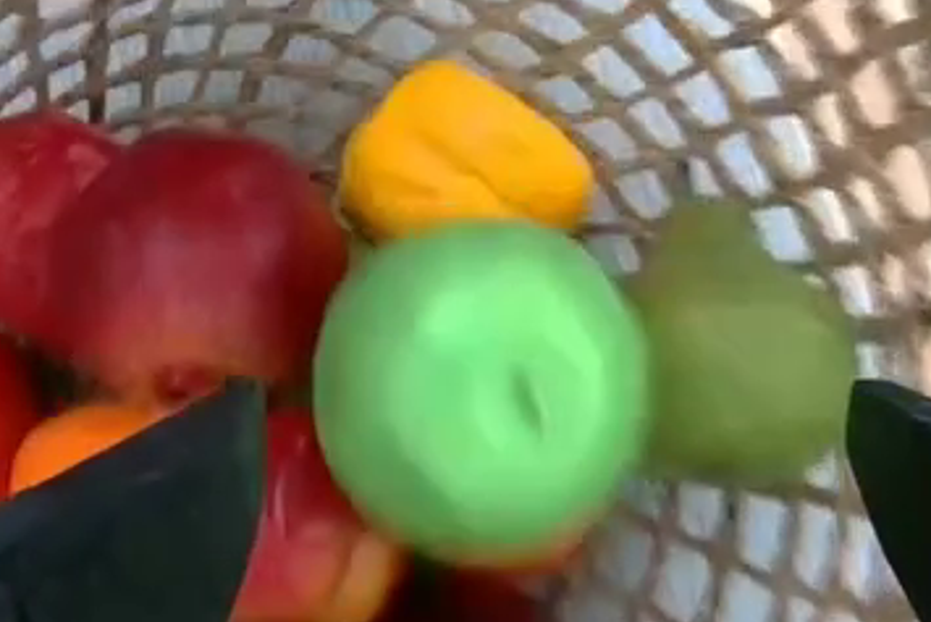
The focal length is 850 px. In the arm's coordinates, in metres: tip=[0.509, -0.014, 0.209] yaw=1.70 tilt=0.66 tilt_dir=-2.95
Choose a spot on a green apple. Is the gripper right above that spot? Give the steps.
Green apple: at (478, 392)
Going straight down, the gripper lands at: (557, 457)
Gap right in the image ≈ -0.017 m
Gap up in the image ≈ 0.012 m
Image right, in the arm's axes = (cos(yaw), sin(yaw)) = (cos(1.70), sin(1.70)) = (-0.129, 0.992)
Image up, in the arm's axes = (-sin(yaw), cos(yaw)) = (-0.992, -0.129)
Move = gap right × image right + gap up × image up = -0.017 × (-0.129, 0.992) + 0.012 × (-0.992, -0.129) = (-0.010, -0.018) m
Goal = tip + move = (0.509, -0.014) + (-0.010, -0.018) = (0.499, -0.032) m
Distance to move = √((-0.010)² + (-0.018)²) = 0.021 m
Lined up (within 0.02 m)? 0.021 ≥ 0.02, so no
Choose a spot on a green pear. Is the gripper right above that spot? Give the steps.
Green pear: at (740, 355)
Going straight down, the gripper lands at: (557, 457)
Gap right in the image ≈ 0.046 m
Gap up in the image ≈ 0.025 m
Image right, in the arm's axes = (cos(yaw), sin(yaw)) = (cos(1.70), sin(1.70)) = (-0.129, 0.992)
Image up, in the arm's axes = (-sin(yaw), cos(yaw)) = (-0.992, -0.129)
Move = gap right × image right + gap up × image up = 0.046 × (-0.129, 0.992) + 0.025 × (-0.992, -0.129) = (-0.031, 0.042) m
Goal = tip + move = (0.509, -0.014) + (-0.031, 0.042) = (0.478, 0.028) m
Distance to move = √((-0.031)² + 0.042²) = 0.052 m
Lined up (within 0.02 m)? 0.052 ≥ 0.02, so no
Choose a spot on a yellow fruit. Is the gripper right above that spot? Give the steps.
Yellow fruit: at (457, 153)
Going straight down, the gripper lands at: (557, 457)
Gap right in the image ≈ -0.026 m
Gap up in the image ≈ 0.087 m
Image right, in the arm's axes = (cos(yaw), sin(yaw)) = (cos(1.70), sin(1.70)) = (-0.129, 0.992)
Image up, in the arm's axes = (-sin(yaw), cos(yaw)) = (-0.992, -0.129)
Move = gap right × image right + gap up × image up = -0.026 × (-0.129, 0.992) + 0.087 × (-0.992, -0.129) = (-0.083, -0.037) m
Goal = tip + move = (0.509, -0.014) + (-0.083, -0.037) = (0.426, -0.051) m
Distance to move = √((-0.083)² + (-0.037)²) = 0.091 m
Lined up (within 0.02 m)? 0.091 ≥ 0.02, so no
